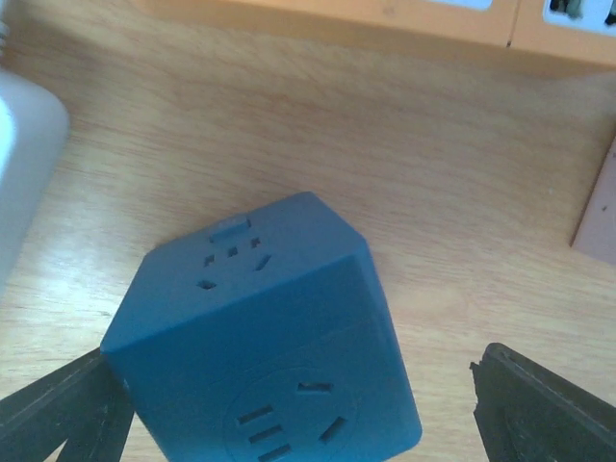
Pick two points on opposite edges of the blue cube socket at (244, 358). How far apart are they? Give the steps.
True size ≈ 5.5 cm
Edge pixels: (131, 397), (388, 311)
Size in the image = sqrt((388 - 131)^2 + (397 - 311)^2) = 271 px
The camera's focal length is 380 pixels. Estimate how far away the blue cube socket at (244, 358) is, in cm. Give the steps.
Depth = focal length * true size / size in the image = 380 * 5.5 / 271 = 7.7 cm
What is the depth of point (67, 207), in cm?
11.7
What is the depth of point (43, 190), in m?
0.110
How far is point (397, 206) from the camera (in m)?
0.141
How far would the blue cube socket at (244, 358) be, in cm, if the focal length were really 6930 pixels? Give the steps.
Depth = focal length * true size / size in the image = 6930 * 5.5 / 271 = 140.6 cm
